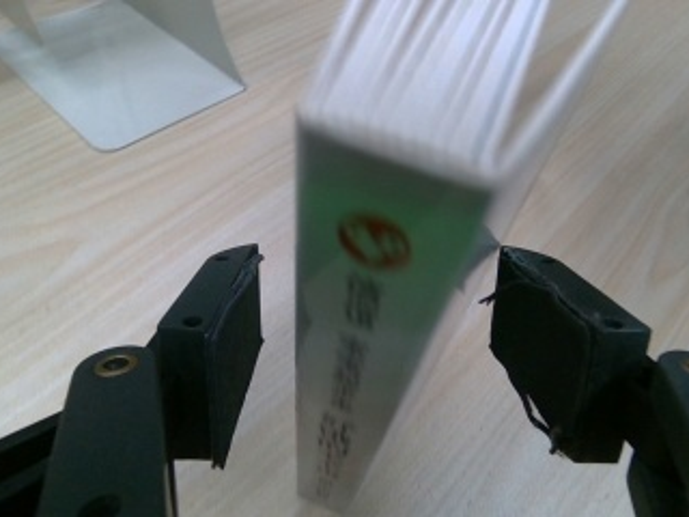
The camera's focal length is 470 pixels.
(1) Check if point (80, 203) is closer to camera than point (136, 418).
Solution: no
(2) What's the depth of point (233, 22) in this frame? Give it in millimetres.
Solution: roughly 297 millimeters
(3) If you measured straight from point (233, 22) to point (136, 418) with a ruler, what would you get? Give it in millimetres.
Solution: roughly 299 millimeters
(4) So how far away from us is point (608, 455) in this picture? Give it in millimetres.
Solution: roughly 75 millimeters
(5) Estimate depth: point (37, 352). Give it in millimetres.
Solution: roughly 155 millimeters
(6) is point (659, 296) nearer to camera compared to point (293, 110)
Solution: yes
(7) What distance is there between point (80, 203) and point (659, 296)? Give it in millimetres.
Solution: roughly 245 millimeters
